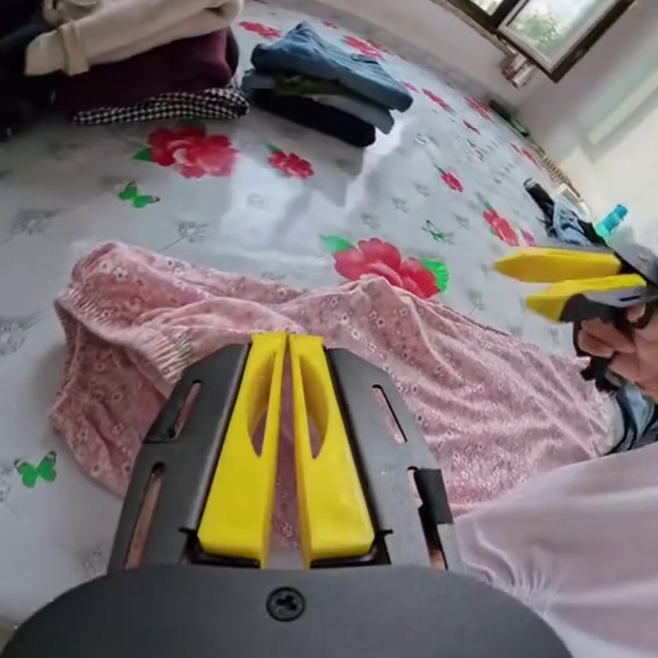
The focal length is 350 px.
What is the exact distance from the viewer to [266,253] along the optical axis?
1.343ft

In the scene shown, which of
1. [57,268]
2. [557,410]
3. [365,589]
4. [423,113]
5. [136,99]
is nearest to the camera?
[365,589]

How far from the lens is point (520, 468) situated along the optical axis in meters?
0.44

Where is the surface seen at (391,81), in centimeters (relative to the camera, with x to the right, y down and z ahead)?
(13.0, -47.2, 56.6)

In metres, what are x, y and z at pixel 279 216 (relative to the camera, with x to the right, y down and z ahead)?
(-0.065, -0.153, 0.450)

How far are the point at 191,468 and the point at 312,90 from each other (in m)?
0.64

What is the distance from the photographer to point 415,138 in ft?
2.71

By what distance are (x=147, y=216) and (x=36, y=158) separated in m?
0.19

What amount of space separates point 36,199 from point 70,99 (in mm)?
147

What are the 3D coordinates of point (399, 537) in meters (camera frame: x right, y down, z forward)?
(0.015, 0.042, 0.062)

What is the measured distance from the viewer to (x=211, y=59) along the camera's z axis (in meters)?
0.35

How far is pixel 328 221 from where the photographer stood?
489 millimetres

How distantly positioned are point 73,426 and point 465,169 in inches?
41.02

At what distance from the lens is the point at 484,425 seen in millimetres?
442

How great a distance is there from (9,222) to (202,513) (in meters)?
0.41

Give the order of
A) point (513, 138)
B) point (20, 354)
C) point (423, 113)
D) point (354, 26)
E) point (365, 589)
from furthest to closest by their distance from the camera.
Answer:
point (513, 138), point (354, 26), point (423, 113), point (20, 354), point (365, 589)

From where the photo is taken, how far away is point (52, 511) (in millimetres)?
190

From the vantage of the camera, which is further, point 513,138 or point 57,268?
point 513,138

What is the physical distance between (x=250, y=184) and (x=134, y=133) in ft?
0.63

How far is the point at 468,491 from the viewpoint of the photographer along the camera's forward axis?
378 mm

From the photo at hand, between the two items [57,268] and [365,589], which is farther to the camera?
[57,268]

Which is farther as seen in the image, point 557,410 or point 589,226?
point 589,226

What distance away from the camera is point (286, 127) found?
0.57 meters
